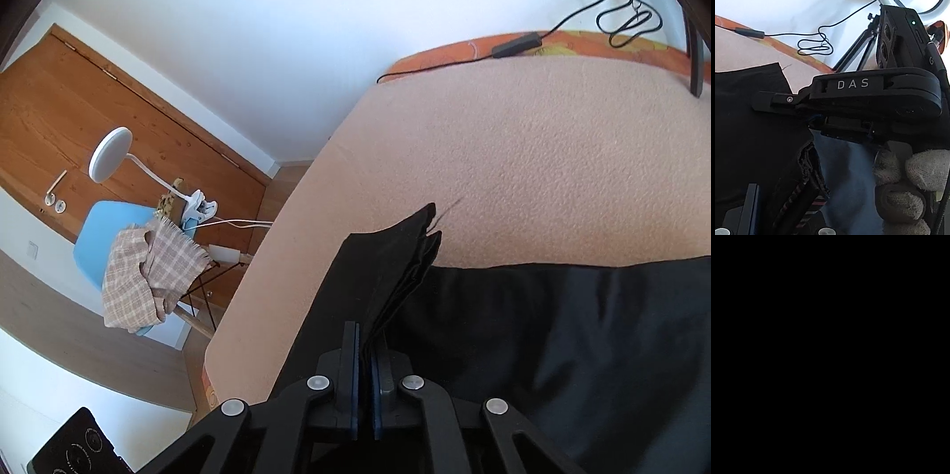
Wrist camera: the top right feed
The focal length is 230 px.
1. What's farther from the viewpoint: the surface at 918,169 or the surface at 723,51?
The surface at 723,51
2. Checking: how far is the surface at 918,169 from the surface at 925,103?
37 millimeters
3. Distance from camera: which is greater, the surface at 727,87 or the surface at 930,58?
The surface at 727,87
